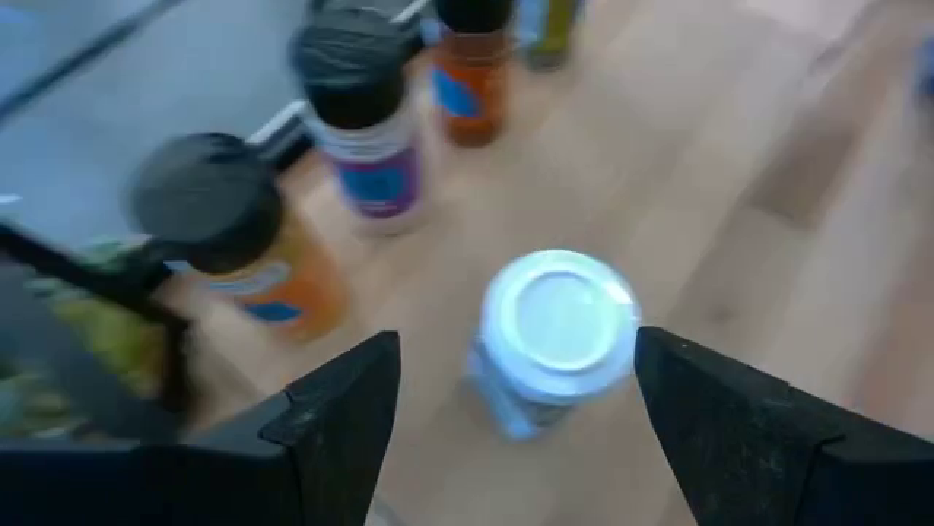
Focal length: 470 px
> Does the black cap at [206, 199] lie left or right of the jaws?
Hmm, left.
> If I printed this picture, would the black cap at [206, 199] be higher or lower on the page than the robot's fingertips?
In the picture, the black cap at [206, 199] appears higher than the robot's fingertips.
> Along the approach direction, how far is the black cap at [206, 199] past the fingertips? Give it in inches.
Close to 2.0 in.
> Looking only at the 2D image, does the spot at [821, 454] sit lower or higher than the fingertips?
The spot at [821, 454] is lower in the 2D image.
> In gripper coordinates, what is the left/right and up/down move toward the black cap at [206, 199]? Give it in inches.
The gripper should go 3.7 in to the left and 1.0 in up.
